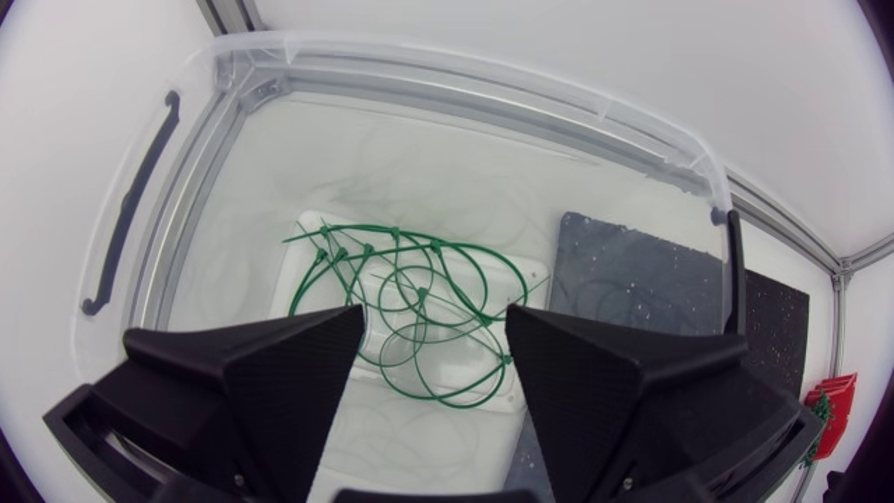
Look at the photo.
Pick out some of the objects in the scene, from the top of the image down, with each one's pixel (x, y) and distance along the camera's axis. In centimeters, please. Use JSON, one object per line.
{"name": "clear plastic bin", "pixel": [609, 210], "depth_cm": 28.6}
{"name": "dark gray mat", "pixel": [602, 271], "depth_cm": 25.2}

